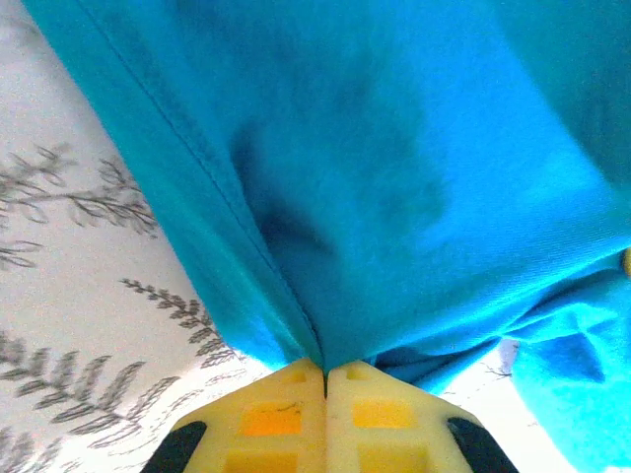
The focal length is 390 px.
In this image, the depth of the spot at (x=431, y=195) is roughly 119 mm.
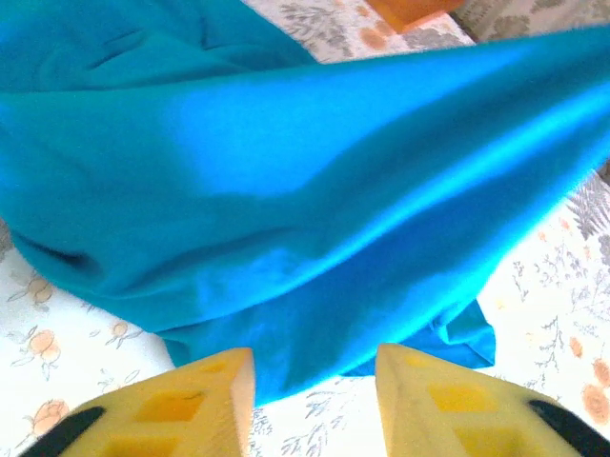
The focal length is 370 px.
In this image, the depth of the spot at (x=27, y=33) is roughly 278 mm.
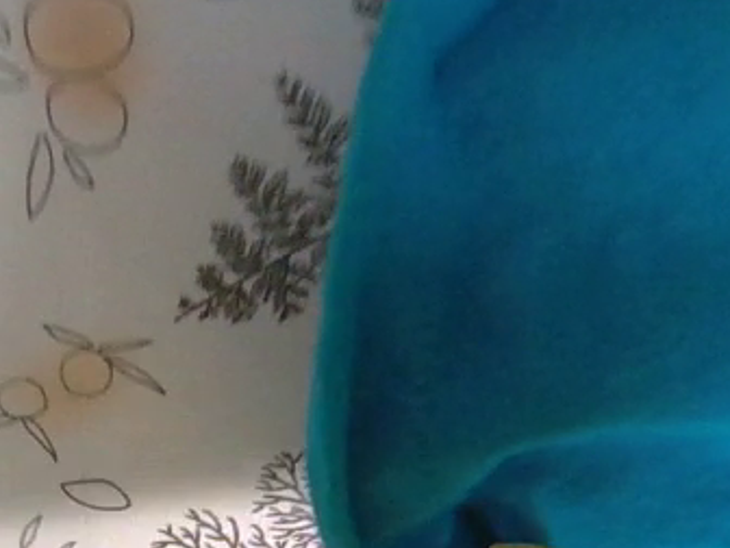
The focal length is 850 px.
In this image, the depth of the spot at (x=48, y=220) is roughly 105 mm.
